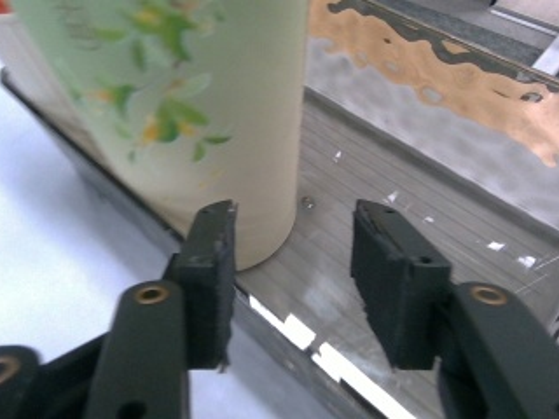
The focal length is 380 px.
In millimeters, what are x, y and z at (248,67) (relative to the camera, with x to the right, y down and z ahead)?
(-7, -35, 92)

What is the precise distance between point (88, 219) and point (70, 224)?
0.010 metres

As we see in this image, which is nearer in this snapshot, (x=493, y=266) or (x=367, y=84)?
(x=493, y=266)

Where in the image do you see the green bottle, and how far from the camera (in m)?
[180,105], 0.093 m

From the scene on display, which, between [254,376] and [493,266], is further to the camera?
[493,266]

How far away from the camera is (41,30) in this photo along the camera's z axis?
3.17 inches

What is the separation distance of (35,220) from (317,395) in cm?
18.4

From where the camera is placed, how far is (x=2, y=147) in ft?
0.803

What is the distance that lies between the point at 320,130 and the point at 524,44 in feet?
4.438

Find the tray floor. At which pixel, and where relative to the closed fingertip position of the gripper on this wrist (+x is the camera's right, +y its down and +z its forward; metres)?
[451, 217], offset (0.091, -0.002, 0.101)

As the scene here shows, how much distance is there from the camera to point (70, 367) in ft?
0.198

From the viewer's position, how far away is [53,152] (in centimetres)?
24.2

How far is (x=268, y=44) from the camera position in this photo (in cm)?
9.1

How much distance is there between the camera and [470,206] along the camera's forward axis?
217 millimetres

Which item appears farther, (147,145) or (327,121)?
(327,121)

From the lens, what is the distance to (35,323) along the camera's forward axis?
0.187 meters

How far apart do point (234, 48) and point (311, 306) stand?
0.137 meters

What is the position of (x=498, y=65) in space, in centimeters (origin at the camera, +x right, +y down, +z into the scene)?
(9.6, -6.3, 17.0)

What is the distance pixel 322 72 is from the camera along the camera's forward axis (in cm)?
24.9
